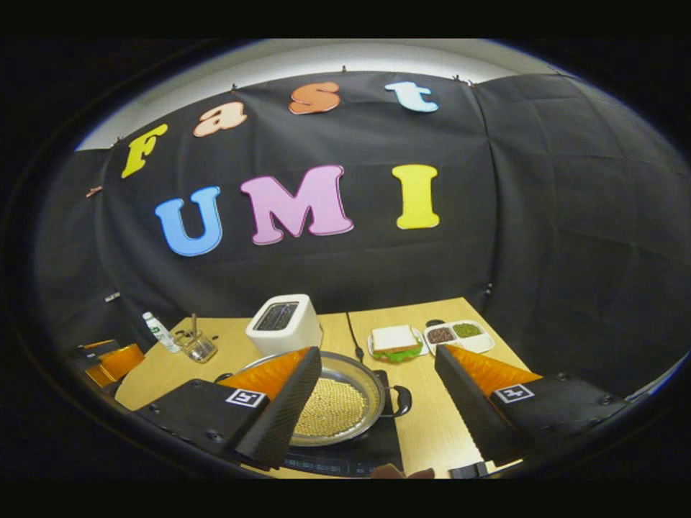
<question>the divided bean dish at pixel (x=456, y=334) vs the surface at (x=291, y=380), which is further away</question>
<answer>The divided bean dish at pixel (x=456, y=334).</answer>
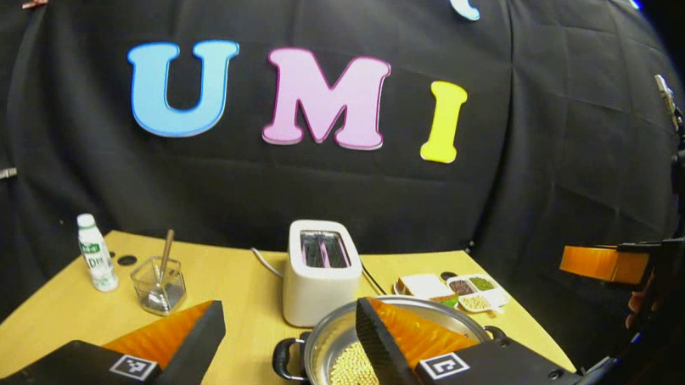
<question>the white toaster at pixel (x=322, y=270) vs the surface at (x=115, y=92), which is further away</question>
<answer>The surface at (x=115, y=92).</answer>
